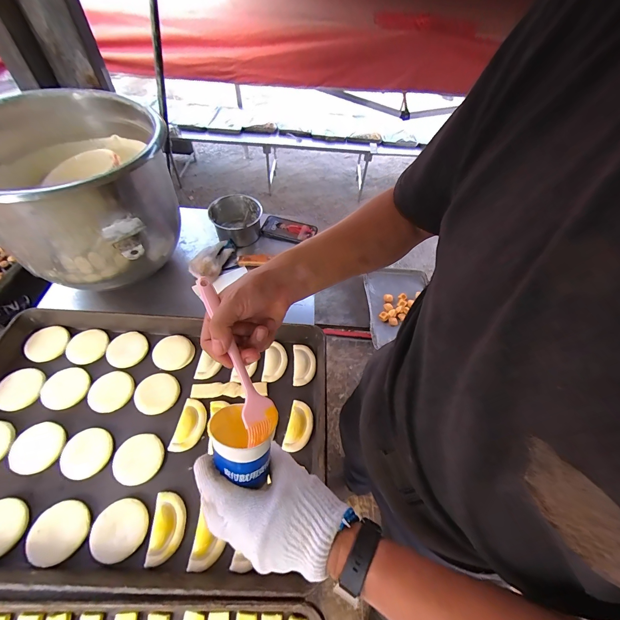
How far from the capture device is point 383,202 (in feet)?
1.381

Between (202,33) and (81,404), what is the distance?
117.1 centimetres

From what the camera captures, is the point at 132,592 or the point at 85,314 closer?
the point at 132,592

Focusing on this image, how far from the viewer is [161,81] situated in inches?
30.10

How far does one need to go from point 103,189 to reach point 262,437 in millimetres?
420

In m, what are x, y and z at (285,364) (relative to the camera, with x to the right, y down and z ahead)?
(-0.049, 0.106, 0.576)

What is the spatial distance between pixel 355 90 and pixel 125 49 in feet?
2.556

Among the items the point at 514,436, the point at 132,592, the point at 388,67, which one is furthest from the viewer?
the point at 388,67

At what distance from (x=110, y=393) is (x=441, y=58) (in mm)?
1486

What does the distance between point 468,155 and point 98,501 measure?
0.643 meters

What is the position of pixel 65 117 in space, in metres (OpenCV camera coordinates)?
(-0.468, -0.368, 0.563)

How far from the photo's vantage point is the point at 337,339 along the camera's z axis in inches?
57.04

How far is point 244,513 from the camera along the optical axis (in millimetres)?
278

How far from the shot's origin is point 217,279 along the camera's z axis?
2.290 feet

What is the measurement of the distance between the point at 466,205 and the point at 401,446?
226mm

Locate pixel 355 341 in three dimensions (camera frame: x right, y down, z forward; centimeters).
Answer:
(22.6, 15.5, 145.3)

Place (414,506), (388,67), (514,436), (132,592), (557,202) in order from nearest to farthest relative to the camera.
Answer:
(557,202) → (514,436) → (414,506) → (132,592) → (388,67)

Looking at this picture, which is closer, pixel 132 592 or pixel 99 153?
pixel 132 592

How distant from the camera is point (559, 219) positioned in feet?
0.536

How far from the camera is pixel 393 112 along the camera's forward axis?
1167 mm

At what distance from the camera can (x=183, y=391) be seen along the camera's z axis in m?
0.531

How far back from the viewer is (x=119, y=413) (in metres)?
0.507
